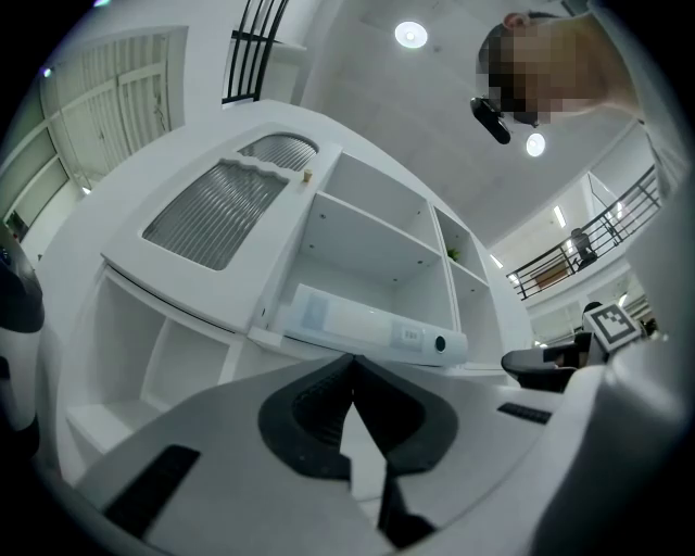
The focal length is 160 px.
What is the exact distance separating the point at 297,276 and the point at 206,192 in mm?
313

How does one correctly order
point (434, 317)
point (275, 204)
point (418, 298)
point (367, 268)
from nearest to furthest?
point (275, 204), point (434, 317), point (418, 298), point (367, 268)

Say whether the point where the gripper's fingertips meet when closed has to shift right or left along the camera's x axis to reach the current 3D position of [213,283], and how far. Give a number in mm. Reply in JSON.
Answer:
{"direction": "left", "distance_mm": 173}

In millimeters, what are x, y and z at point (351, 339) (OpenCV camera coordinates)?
(4, 75, 186)

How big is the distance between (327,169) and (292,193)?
0.492 feet

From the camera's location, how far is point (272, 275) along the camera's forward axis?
0.21 meters

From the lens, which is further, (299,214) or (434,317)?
(434,317)

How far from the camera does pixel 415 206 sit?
0.62 m

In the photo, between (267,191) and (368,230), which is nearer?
(267,191)

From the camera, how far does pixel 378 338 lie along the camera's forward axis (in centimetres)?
19.6

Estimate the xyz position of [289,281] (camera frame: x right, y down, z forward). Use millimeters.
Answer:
(-171, 17, 461)

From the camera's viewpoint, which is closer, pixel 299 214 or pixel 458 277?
pixel 299 214

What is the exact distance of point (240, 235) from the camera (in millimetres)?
216

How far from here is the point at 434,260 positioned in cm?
44.4

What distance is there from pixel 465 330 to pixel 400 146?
357.8cm

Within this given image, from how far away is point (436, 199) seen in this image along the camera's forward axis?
1.40 metres

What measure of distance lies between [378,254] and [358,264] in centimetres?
7.9

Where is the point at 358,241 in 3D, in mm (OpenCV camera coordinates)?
(29, -93, 436)

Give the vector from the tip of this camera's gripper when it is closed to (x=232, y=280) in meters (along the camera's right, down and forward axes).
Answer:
(-0.152, -0.048, 0.071)

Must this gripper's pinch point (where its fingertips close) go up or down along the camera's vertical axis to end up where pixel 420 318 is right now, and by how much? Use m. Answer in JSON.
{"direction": "down", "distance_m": 0.067}

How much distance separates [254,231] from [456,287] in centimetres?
62.8

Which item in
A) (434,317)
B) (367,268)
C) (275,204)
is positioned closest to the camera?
(275,204)

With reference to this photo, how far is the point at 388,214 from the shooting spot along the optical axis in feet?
2.20

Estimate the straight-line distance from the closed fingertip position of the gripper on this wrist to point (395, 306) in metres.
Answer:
0.48

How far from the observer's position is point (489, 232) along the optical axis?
320.6cm

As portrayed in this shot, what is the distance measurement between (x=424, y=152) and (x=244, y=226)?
12.110 ft

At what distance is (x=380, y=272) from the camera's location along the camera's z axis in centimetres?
53.5
